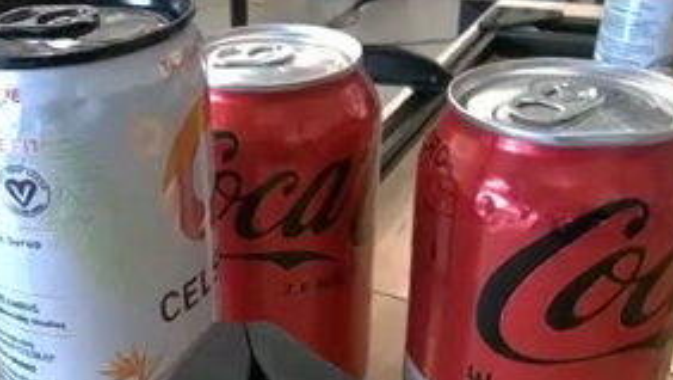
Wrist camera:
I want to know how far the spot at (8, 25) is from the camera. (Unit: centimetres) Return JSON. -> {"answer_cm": 14.9}
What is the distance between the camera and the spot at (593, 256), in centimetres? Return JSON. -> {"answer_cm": 17.7}
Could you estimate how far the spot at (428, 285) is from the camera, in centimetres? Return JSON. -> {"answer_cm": 20.2}
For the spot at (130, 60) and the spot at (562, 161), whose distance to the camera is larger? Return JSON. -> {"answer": "spot at (562, 161)"}
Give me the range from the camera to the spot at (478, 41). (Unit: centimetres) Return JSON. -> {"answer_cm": 71.1}
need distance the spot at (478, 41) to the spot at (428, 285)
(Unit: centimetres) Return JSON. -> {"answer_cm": 53.9}
